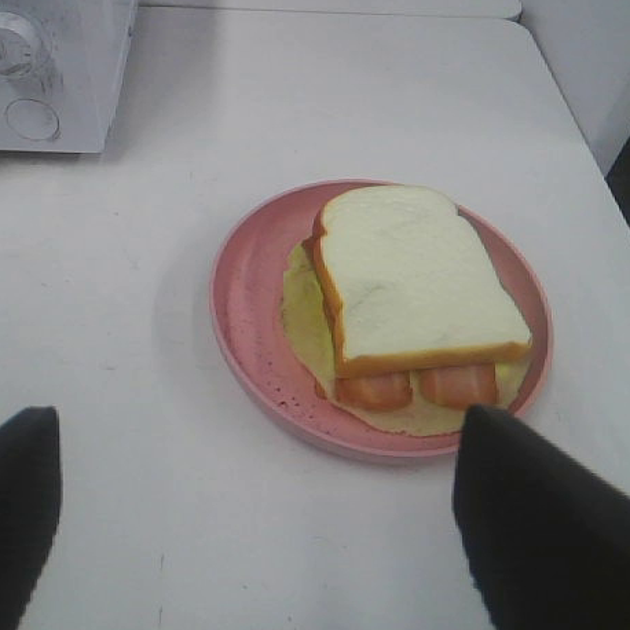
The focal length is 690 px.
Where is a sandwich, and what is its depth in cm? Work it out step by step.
Position in the image: (406, 330)
Edge pixels: (304, 366), (491, 263)
Span in the image = sqrt((491 - 304)^2 + (366 - 263)^2) = 213 px
Real span ≈ 12.7 cm
Distance from the camera = focal length * real span / span in the image = 690 * 12.7 / 213 = 41.1 cm
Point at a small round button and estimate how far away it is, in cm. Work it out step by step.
Position in the image: (30, 118)
Edge pixels: (6, 119), (58, 119)
Span in the image = 58 - 6 = 52 px
Real span ≈ 3.6 cm
Distance from the camera = focal length * real span / span in the image = 690 * 3.6 / 52 = 47.8 cm
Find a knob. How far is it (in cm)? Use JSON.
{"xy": [8, 43], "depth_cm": 42.6}
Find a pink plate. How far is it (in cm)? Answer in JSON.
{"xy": [251, 263], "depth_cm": 45.5}
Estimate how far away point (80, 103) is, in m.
0.48
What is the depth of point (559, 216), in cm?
51.8
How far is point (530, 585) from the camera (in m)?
0.10
